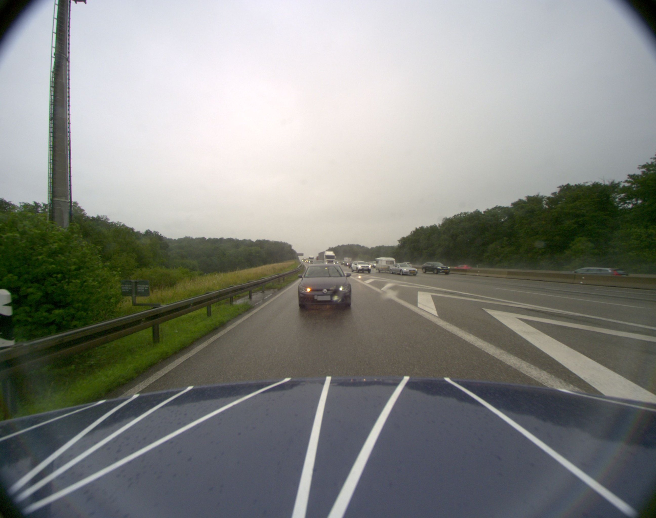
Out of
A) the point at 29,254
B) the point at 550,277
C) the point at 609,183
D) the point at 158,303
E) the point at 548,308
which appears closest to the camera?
the point at 29,254

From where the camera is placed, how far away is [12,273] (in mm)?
2890

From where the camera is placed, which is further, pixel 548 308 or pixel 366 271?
pixel 366 271

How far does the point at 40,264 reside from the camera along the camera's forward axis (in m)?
3.10

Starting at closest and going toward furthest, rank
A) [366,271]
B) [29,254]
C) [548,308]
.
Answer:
1. [29,254]
2. [548,308]
3. [366,271]

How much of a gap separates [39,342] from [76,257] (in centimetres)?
140

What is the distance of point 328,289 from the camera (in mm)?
6991

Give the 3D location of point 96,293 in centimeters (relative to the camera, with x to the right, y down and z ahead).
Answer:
(-393, 54, 388)

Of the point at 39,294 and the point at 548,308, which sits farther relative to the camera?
the point at 548,308

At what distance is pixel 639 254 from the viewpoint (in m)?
41.9

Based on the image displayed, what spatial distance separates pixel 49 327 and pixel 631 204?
90.5 m

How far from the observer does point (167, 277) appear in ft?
62.6

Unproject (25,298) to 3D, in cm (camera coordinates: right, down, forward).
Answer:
(-392, 47, 297)

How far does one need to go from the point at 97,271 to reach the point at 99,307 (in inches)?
57.4

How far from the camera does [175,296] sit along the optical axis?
10.8 m

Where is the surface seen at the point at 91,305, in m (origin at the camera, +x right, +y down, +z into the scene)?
(-3.56, 0.65, 3.45)

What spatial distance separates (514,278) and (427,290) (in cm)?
1904

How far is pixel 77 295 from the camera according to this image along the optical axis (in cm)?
390

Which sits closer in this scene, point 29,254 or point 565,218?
point 29,254

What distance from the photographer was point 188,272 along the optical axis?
80.6 ft

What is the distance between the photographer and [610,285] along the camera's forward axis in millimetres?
17200

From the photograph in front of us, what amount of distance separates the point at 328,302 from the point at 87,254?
524 cm

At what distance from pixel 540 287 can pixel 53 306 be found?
2242cm
